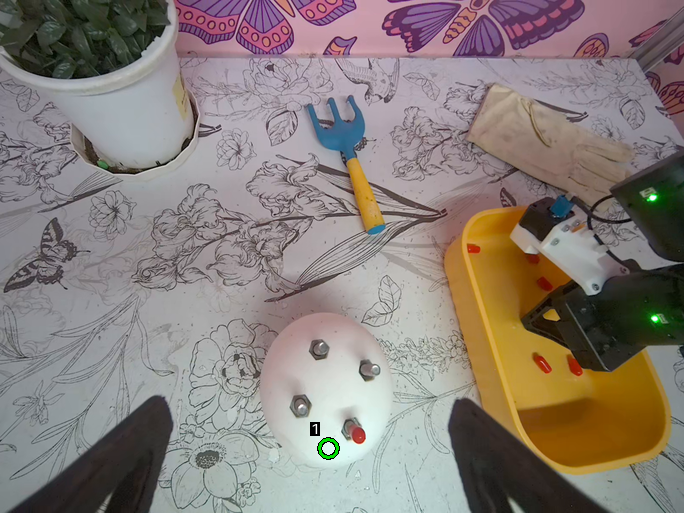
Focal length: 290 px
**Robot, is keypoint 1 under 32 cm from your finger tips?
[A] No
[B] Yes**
B

